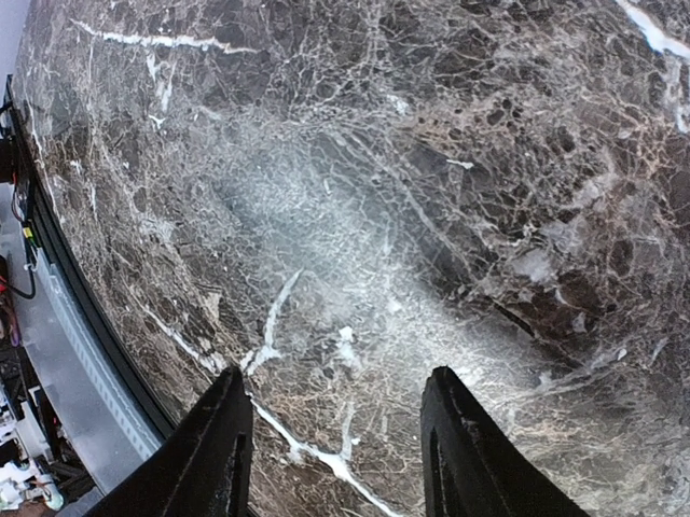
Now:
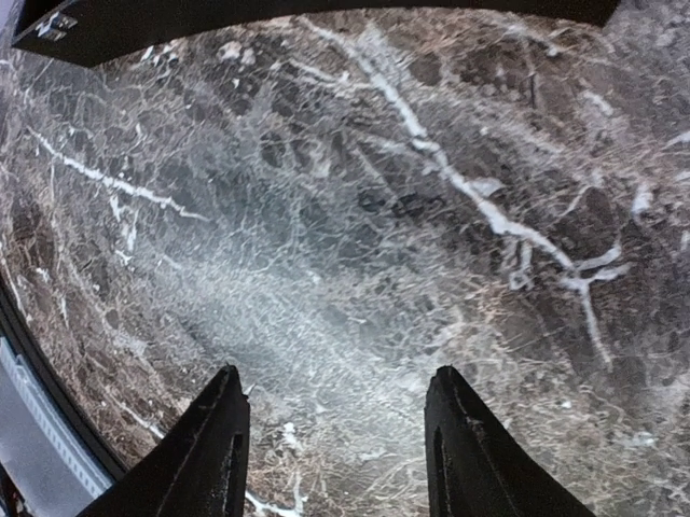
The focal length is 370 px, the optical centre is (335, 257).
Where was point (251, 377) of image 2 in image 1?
[300, 258]
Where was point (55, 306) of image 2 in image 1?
[86, 199]
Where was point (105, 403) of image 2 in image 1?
[128, 307]
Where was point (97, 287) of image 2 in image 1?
[127, 164]
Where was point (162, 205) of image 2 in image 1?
[203, 47]
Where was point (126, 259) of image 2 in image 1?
[159, 122]
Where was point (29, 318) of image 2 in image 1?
[62, 219]
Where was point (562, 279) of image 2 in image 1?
out of view
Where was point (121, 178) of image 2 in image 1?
[160, 33]
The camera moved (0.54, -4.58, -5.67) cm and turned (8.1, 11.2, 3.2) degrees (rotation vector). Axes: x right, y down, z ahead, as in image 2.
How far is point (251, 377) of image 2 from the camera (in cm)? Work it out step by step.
Same point in image 1: (300, 258)
Lens distortion: too large to triangulate
Estimated depth ≈ 20.0 cm
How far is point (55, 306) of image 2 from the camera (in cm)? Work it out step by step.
Same point in image 1: (86, 199)
Lens distortion: too large to triangulate
Estimated depth ≈ 26.4 cm
